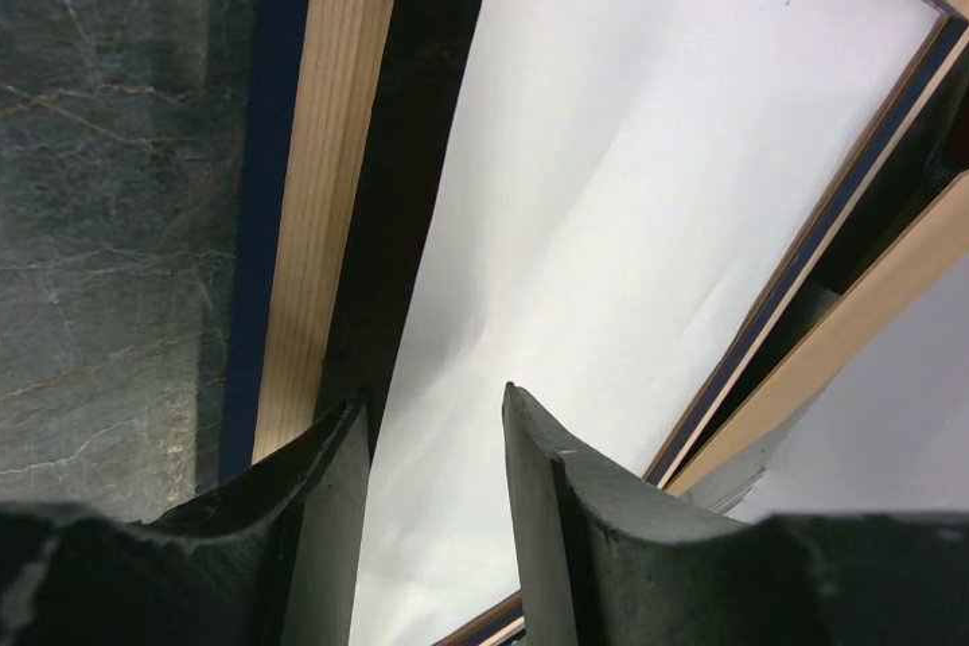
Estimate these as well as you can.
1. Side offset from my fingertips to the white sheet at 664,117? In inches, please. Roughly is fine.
That's 3 in to the right.
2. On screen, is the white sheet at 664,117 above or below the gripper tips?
The white sheet at 664,117 appears above the gripper tips in the photo.
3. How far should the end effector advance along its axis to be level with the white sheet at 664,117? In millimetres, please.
Approximately 93 mm.
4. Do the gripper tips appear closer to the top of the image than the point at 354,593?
Yes.
